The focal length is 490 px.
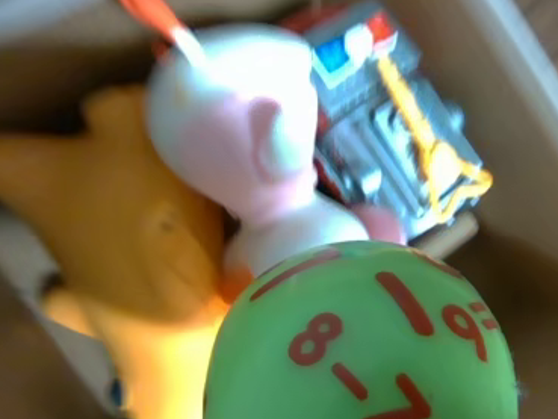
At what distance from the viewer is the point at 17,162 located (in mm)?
167

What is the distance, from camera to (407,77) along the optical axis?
17.0 cm

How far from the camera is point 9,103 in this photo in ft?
0.555

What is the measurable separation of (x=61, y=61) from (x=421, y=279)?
14.0cm

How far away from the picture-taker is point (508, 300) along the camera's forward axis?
22.8cm

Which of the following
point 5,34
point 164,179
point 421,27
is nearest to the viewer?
point 5,34

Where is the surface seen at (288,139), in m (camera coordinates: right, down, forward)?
(0.003, -0.020, 0.144)

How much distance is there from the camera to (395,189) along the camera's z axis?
0.170 metres

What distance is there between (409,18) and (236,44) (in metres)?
0.076

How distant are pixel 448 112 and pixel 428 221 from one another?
4.1 cm

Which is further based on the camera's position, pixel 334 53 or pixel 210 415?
pixel 334 53

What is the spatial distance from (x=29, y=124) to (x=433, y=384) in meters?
0.173

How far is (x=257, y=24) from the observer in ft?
0.736

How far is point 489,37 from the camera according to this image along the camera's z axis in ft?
0.509

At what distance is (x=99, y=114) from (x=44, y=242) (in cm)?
4.6

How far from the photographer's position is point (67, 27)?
6.04 inches

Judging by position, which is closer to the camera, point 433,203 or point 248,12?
point 433,203

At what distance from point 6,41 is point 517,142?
0.163m

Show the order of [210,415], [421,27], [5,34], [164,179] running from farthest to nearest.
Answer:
[421,27] > [164,179] > [5,34] > [210,415]

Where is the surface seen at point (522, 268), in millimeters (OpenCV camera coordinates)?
(112, 27, 212)

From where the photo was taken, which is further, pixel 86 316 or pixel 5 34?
pixel 86 316

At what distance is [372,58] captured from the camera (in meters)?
0.169

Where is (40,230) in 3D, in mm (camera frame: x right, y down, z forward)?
(-76, 7, 170)
